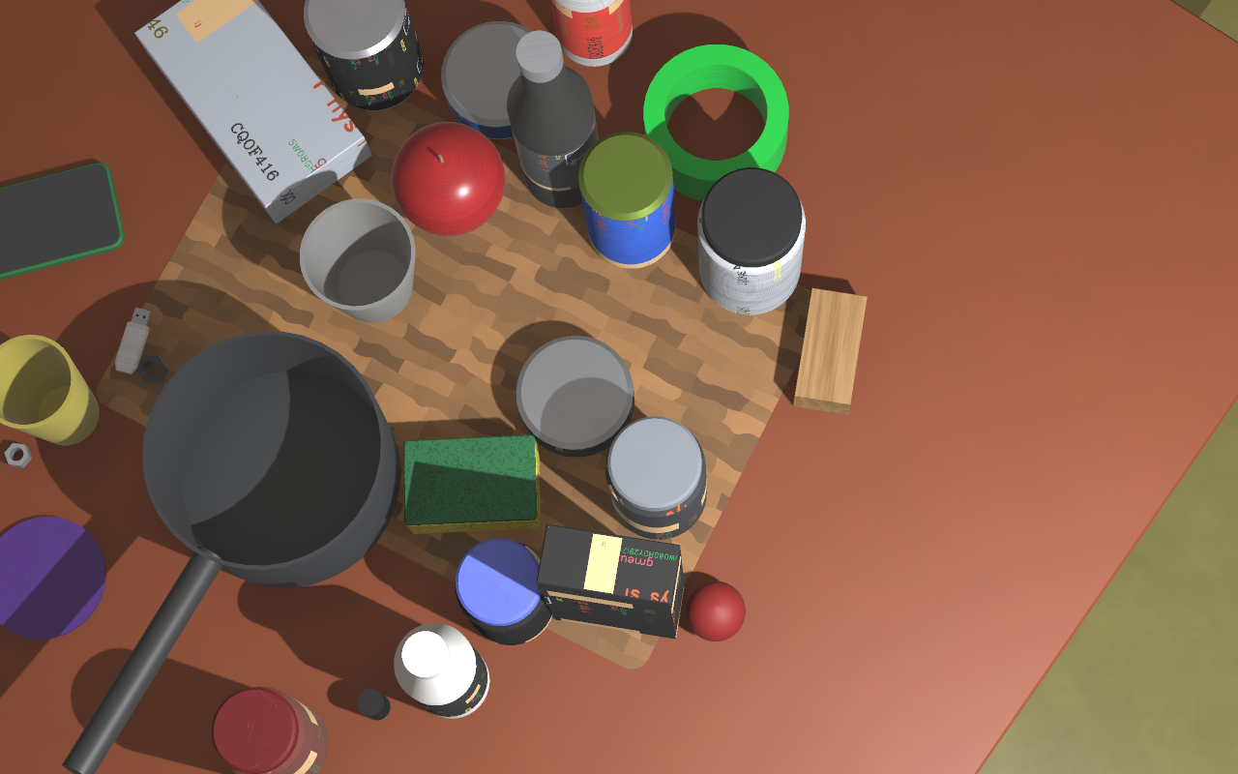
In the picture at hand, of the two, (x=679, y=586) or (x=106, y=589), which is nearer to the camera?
(x=679, y=586)

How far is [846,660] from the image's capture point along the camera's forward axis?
158.4cm

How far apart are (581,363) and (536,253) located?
107 mm

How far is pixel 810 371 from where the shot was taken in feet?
5.260

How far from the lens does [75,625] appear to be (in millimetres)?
1612

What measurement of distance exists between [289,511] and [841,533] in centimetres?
40.3

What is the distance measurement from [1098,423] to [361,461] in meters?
0.539

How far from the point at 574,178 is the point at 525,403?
169mm

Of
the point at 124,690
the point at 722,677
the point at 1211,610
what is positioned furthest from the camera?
the point at 1211,610

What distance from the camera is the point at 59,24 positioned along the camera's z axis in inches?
68.22

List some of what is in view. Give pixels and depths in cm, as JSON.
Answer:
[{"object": "can", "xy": [483, 76], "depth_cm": 166.8}, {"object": "cup", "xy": [360, 259], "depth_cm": 167.0}]

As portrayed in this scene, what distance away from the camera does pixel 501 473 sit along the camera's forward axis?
1588 mm

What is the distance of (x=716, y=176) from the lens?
1627mm

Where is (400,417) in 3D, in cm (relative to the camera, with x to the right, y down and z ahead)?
(-16.1, 2.3, 164.3)

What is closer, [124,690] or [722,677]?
[124,690]

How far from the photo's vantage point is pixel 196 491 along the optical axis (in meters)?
1.632

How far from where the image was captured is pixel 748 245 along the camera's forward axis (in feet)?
5.019

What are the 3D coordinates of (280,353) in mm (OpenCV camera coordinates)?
(-245, -24, 1607)
